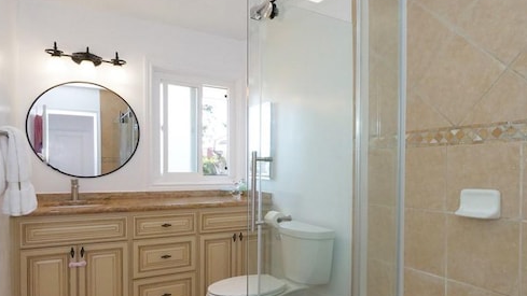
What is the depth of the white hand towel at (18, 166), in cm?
151.9
